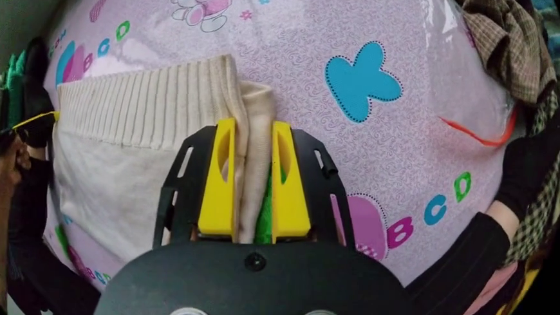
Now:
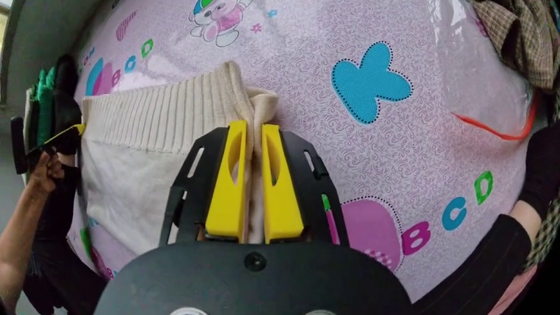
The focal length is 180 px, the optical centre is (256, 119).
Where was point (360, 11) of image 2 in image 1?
[356, 8]
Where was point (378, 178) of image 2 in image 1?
[367, 176]
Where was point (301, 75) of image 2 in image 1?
[294, 69]
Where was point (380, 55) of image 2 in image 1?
[374, 55]
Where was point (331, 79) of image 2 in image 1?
[325, 75]
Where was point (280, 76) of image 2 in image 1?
[272, 69]
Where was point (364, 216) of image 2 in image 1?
[352, 212]
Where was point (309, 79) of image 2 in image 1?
[302, 73]
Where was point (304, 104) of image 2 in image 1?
[296, 99]
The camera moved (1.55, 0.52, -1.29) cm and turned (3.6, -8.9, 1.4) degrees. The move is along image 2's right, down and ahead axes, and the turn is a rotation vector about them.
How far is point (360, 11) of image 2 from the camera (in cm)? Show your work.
In image 1: (356, 8)
Lens distortion: too large to triangulate
Depth by eye ≈ 16.4 cm
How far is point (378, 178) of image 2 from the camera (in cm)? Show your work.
In image 1: (367, 176)
Lens distortion: too large to triangulate
Depth by eye ≈ 14.0 cm
